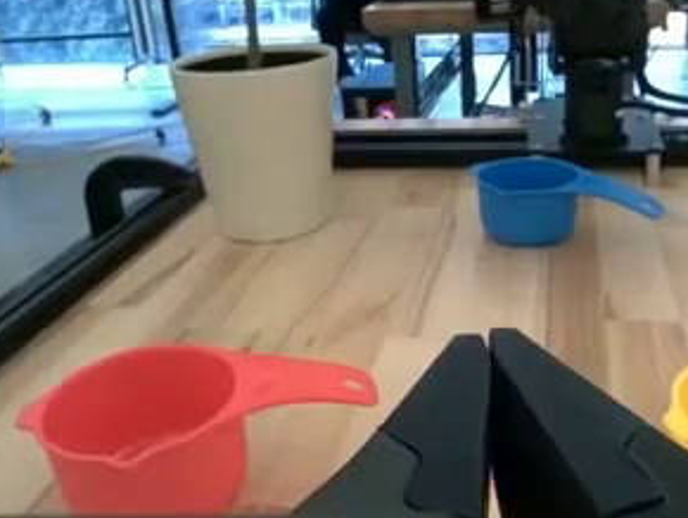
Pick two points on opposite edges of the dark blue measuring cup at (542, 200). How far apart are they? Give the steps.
Real size ~ 11.8 cm
Opposite edges: (479, 207), (637, 190)
Size in the image = sqrt((637 - 479)**2 + (207 - 190)**2) = 159 px
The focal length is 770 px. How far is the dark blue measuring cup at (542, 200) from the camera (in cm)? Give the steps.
Depth = focal length * real size / size in the image = 770 * 11.8 / 159 = 57.1 cm
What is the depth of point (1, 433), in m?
0.409
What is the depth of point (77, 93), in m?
5.010
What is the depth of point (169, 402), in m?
0.375
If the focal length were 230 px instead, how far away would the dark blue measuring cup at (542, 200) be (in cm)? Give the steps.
Depth = focal length * real size / size in the image = 230 * 11.8 / 159 = 17.1 cm
